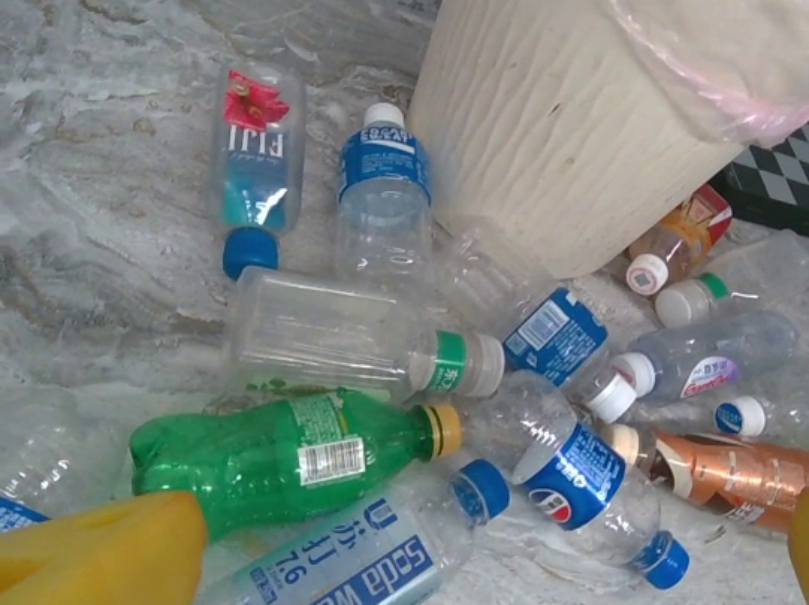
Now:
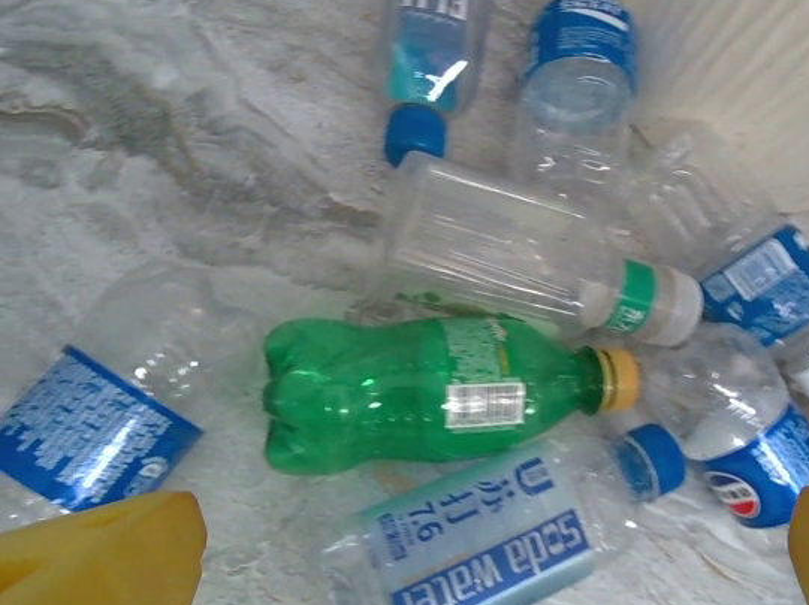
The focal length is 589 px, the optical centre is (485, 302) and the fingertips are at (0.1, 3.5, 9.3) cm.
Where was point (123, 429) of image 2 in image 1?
out of view
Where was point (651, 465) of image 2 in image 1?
[478, 491]
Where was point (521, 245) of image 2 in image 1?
[349, 331]
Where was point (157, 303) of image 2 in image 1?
[18, 426]
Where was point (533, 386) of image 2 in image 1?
[371, 440]
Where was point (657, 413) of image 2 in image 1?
[482, 451]
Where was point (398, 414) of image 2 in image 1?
[258, 481]
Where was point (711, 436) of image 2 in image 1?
[528, 463]
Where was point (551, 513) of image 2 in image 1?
[398, 541]
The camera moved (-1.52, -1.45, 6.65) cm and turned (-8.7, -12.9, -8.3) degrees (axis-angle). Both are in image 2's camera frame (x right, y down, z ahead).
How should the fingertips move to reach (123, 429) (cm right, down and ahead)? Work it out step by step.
In image 1: out of view, so can't triangulate
Estimated depth ≈ 19.4 cm
Right of the camera ≈ -12.1 cm
Down from the camera ≈ 4.2 cm
Offset = (right, down, depth) - fingertips = (-12.1, 4.2, 19.4) - (0.1, 3.5, 9.3) = (-12.2, 0.7, 10.1) cm
Would closing now pinch that exact spot? no
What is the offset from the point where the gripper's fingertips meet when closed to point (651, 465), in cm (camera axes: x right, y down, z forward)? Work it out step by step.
In image 1: (478, 491)
Lens distortion: small
Corrected for the turn = (478, 491) rotated by (8.7, 12.9, 8.3) degrees = (589, 405)
Disparity in x = 589 - 651 = -62 px
Pixels from centre = 589 - 485 = 104 px
Depth = (focal length · move right - pixels from centre · move ahead) / disparity = (589 · (-1.52) - 104 · 6.65) / (-62) = (-895.28 - 691.6) / (-62) = -1586.88 / (-62) = 25.6 cm
Right of the camera = (x - centre x) · depth / focal length = (651 - 485) · 25.6 / 589 = 7.2 cm
Down from the camera = (y - centre y) · depth / focal length = (465 - 302) · 25.6 / 589 = 7.1 cm
Offset = (right, down, depth) - fingertips = (7.2, 7.1, 25.6) - (0.1, 3.5, 9.3) = (7.1, 3.6, 16.3) cm
Would closing now pinch that exact spot? no
